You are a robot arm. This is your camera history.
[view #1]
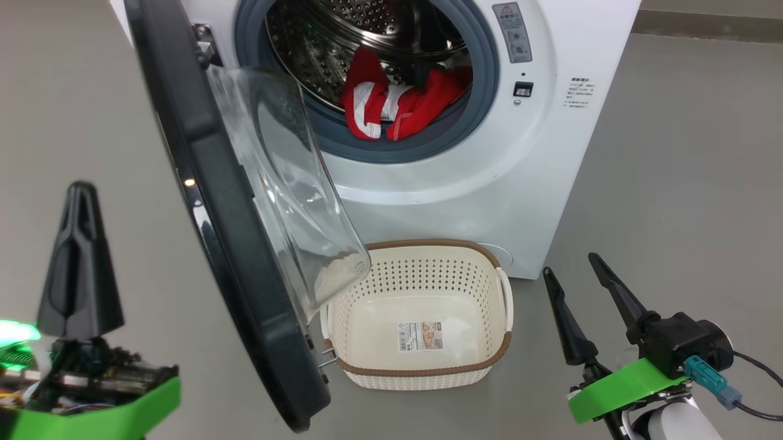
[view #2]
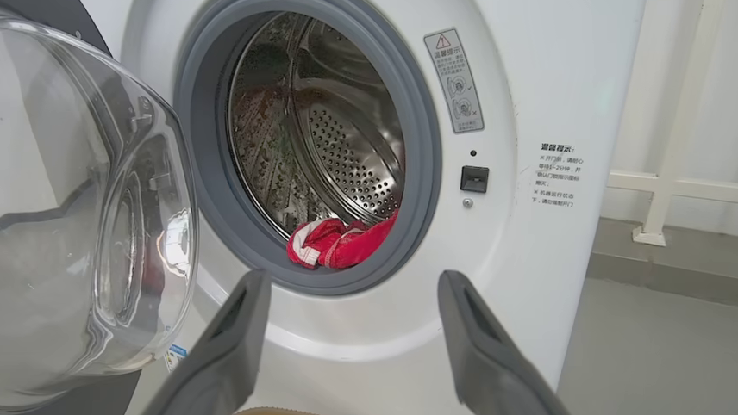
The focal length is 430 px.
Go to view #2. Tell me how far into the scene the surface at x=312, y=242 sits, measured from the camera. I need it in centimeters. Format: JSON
{"answer_cm": 55.3}
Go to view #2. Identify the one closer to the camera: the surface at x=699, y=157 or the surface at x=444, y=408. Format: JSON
{"answer": "surface at x=444, y=408"}
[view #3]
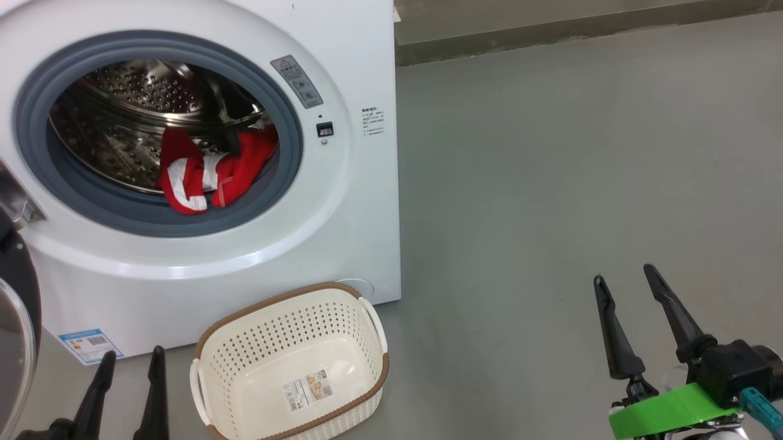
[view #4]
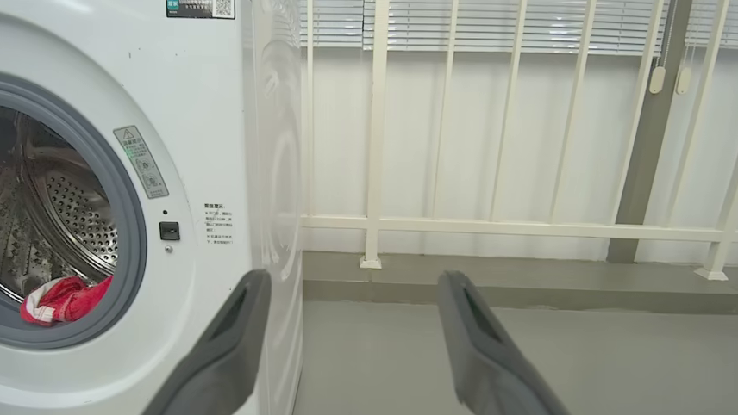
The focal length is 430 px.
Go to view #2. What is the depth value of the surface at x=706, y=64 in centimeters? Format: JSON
{"answer_cm": 101.4}
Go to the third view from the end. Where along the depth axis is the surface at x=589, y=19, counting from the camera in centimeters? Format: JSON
{"answer_cm": 28.7}
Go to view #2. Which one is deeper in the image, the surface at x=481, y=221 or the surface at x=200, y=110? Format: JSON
{"answer": "surface at x=200, y=110"}
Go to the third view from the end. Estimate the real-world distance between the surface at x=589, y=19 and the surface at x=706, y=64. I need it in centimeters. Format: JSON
{"answer_cm": 97.7}
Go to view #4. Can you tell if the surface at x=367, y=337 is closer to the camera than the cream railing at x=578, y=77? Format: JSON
{"answer": true}
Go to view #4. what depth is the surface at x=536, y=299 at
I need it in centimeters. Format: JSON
{"answer_cm": 136.4}
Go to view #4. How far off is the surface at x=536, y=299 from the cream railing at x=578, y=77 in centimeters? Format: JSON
{"answer_cm": 71.8}
